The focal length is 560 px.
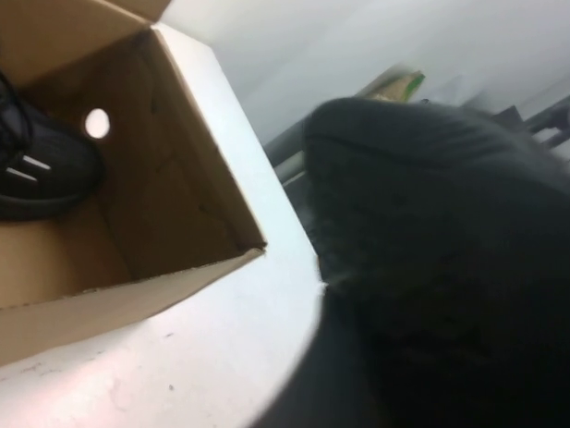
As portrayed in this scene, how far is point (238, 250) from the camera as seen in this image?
1.411ft

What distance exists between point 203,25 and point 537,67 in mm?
1328

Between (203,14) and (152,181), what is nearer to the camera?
(152,181)

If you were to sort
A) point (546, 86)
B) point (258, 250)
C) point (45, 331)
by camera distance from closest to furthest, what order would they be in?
point (45, 331) < point (258, 250) < point (546, 86)

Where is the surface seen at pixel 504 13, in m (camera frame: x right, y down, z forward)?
(0.521, -0.475, 1.349)

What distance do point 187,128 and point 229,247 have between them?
3.97 inches

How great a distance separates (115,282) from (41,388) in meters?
0.111

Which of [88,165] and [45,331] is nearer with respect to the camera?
[45,331]

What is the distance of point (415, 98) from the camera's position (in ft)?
5.210

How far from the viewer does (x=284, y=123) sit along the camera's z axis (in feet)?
4.427

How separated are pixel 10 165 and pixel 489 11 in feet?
4.003

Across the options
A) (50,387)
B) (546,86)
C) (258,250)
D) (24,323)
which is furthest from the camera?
(546,86)

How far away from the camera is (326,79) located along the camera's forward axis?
1.249 metres

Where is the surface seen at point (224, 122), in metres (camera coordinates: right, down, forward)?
(-0.088, -0.133, 0.815)

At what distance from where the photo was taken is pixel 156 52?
1.494 feet

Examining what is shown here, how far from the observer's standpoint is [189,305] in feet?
1.716

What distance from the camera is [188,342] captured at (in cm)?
49.5

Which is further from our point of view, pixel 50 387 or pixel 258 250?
pixel 258 250

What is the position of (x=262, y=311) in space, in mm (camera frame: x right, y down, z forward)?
(-25, 109, 622)

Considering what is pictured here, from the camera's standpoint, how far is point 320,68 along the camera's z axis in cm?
118.8

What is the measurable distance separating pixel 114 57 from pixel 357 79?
922 mm

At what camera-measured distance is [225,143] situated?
0.779m

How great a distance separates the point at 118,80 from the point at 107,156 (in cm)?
6.3
